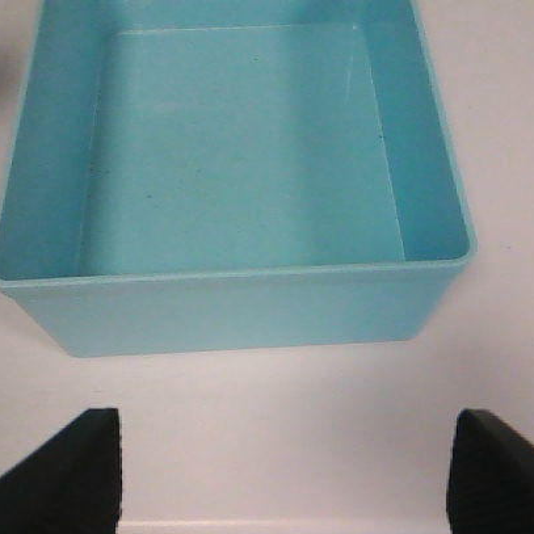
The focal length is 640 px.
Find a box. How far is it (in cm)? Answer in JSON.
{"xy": [232, 173], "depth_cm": 46.3}
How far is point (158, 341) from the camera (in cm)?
38.4
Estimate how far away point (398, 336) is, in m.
0.398
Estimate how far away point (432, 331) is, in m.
0.409
